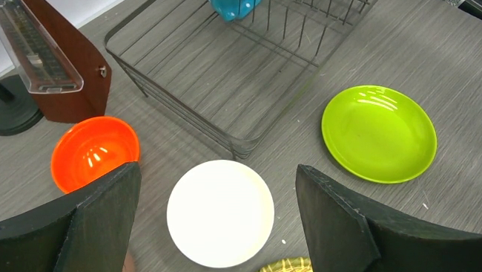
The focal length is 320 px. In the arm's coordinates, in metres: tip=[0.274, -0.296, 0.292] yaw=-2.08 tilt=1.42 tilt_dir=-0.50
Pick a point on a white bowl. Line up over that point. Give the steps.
White bowl: pixel (221, 207)
Going straight down, the gripper lands at: (230, 256)
Offset right in the picture ≈ -0.010 m
Offset up in the picture ≈ 0.052 m
Picture right, in the arm's axes = (cos(yaw), sin(yaw)) = (cos(-2.08), sin(-2.08)) = (-0.487, -0.873)
Picture up, in the arm's axes = (-sin(yaw), cos(yaw)) = (0.873, -0.487)
Move = offset right × picture right + offset up × picture up = -0.010 × (-0.487, -0.873) + 0.052 × (0.873, -0.487) = (0.050, -0.017) m
Goal = tip + move = (0.274, -0.296) + (0.050, -0.017) = (0.324, -0.313) m
Length of the move = √(0.050² + (-0.017)²) = 0.053 m
Lined up before the move (within 0.02 m)? 0.053 ≥ 0.02, so no
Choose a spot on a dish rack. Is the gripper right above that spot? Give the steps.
Dish rack: pixel (228, 72)
Going straight down, the gripper lands at: (230, 256)
Offset right in the picture ≈ 0.000 m
Offset up in the picture ≈ 0.290 m
Picture right, in the arm's axes = (cos(yaw), sin(yaw)) = (cos(-2.08), sin(-2.08)) = (-0.487, -0.873)
Picture up, in the arm's axes = (-sin(yaw), cos(yaw)) = (0.873, -0.487)
Move = offset right × picture right + offset up × picture up = 0.000 × (-0.487, -0.873) + 0.290 × (0.873, -0.487) = (0.253, -0.141) m
Goal = tip + move = (0.274, -0.296) + (0.253, -0.141) = (0.527, -0.437) m
Length of the move = √(0.253² + (-0.141)²) = 0.290 m
Lined up (within 0.02 m)? 0.290 ≥ 0.02, so no
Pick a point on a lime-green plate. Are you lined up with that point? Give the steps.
Lime-green plate: pixel (376, 125)
Going straight down, the gripper lands at: (230, 256)
Offset right in the picture ≈ 0.210 m
Offset up in the picture ≈ 0.181 m
Picture right, in the arm's axes = (cos(yaw), sin(yaw)) = (cos(-2.08), sin(-2.08)) = (-0.487, -0.873)
Picture up, in the arm's axes = (-sin(yaw), cos(yaw)) = (0.873, -0.487)
Move = offset right × picture right + offset up × picture up = 0.210 × (-0.487, -0.873) + 0.181 × (0.873, -0.487) = (0.056, -0.271) m
Goal = tip + move = (0.274, -0.296) + (0.056, -0.271) = (0.330, -0.567) m
Length of the move = √(0.056² + (-0.271)²) = 0.277 m
Lined up (within 0.02 m)? 0.277 ≥ 0.02, so no
